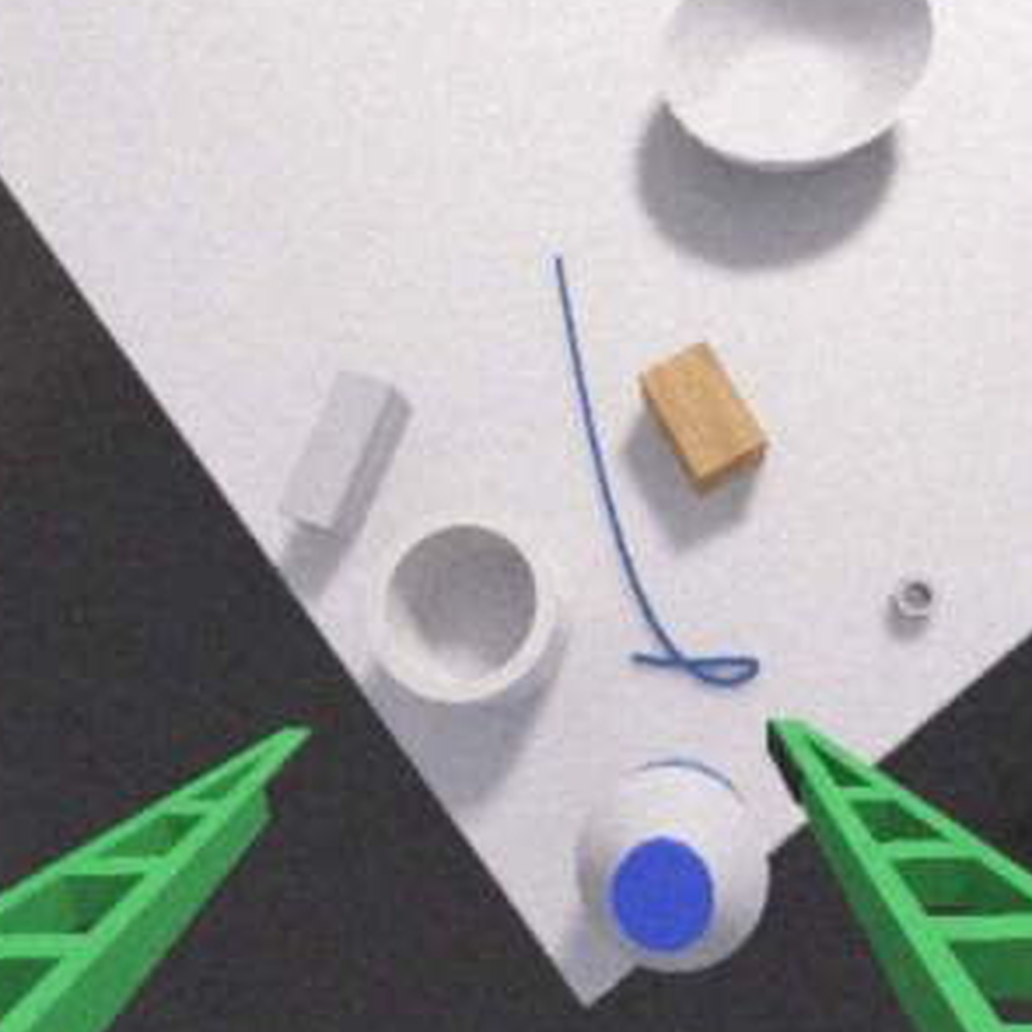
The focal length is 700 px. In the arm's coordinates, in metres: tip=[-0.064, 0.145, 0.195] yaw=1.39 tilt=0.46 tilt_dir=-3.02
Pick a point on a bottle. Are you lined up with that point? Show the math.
Bottle: at (669, 872)
Going straight down, the gripper lands at: (648, 730)
Gap right in the image ≈ 0.016 m
Gap up in the image ≈ -0.041 m
Image right, in the arm's axes = (cos(yaw), sin(yaw)) = (cos(1.39), sin(1.39)) = (0.180, 0.984)
Image up, in the arm's axes = (-sin(yaw), cos(yaw)) = (-0.984, 0.180)
Move = gap right · image right + gap up · image up = 0.016 · (0.180, 0.984) + (-0.041) · (-0.984, 0.180) = (0.043, 0.008) m
Target = tip + move = (-0.064, 0.145) + (0.043, 0.008) = (-0.021, 0.153) m
Distance to move = √(0.043² + 0.008²) = 0.044 m
Lined up (within 0.02 m)? 0.044 ≥ 0.02, so no
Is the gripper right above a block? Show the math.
Block: at (701, 418)
Going straight down, the gripper lands at: (648, 730)
Gap right in the image ≈ 0.035 m
Gap up in the image ≈ 0.152 m
Image right, in the arm's axes = (cos(yaw), sin(yaw)) = (cos(1.39), sin(1.39)) = (0.180, 0.984)
Image up, in the arm's axes = (-sin(yaw), cos(yaw)) = (-0.984, 0.180)
Move = gap right · image right + gap up · image up = 0.035 · (0.180, 0.984) + 0.152 · (-0.984, 0.180) = (-0.143, 0.062) m
Target = tip + move = (-0.064, 0.145) + (-0.143, 0.062) = (-0.207, 0.207) m
Distance to move = √((-0.143)² + 0.062²) = 0.156 m
Lined up (within 0.02 m)? 0.156 ≥ 0.02, so no
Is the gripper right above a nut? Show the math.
Nut: at (928, 592)
Going straight down, the gripper lands at: (648, 730)
Gap right in the image ≈ 0.138 m
Gap up in the image ≈ 0.062 m
Image right, in the arm's axes = (cos(yaw), sin(yaw)) = (cos(1.39), sin(1.39)) = (0.180, 0.984)
Image up, in the arm's axes = (-sin(yaw), cos(yaw)) = (-0.984, 0.180)
Move = gap right · image right + gap up · image up = 0.138 · (0.180, 0.984) + 0.062 · (-0.984, 0.180) = (-0.036, 0.147) m
Target = tip + move = (-0.064, 0.145) + (-0.036, 0.147) = (-0.100, 0.292) m
Distance to move = √((-0.036)² + 0.147²) = 0.151 m
Lined up (within 0.02 m)? 0.151 ≥ 0.02, so no
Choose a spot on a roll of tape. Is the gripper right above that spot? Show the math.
Roll of tape: at (418, 578)
Going straight down, the gripper lands at: (648, 730)
Gap right in the image ≈ -0.116 m
Gap up in the image ≈ 0.080 m
Image right, in the arm's axes = (cos(yaw), sin(yaw)) = (cos(1.39), sin(1.39)) = (0.180, 0.984)
Image up, in the arm's axes = (-sin(yaw), cos(yaw)) = (-0.984, 0.180)
Move = gap right · image right + gap up · image up = -0.116 · (0.180, 0.984) + 0.080 · (-0.984, 0.180) = (-0.100, -0.100) m
Target = tip + move = (-0.064, 0.145) + (-0.100, -0.100) = (-0.164, 0.045) m
Distance to move = √((-0.100)² + (-0.100)²) = 0.141 m
Lined up (within 0.02 m)? 0.141 ≥ 0.02, so no
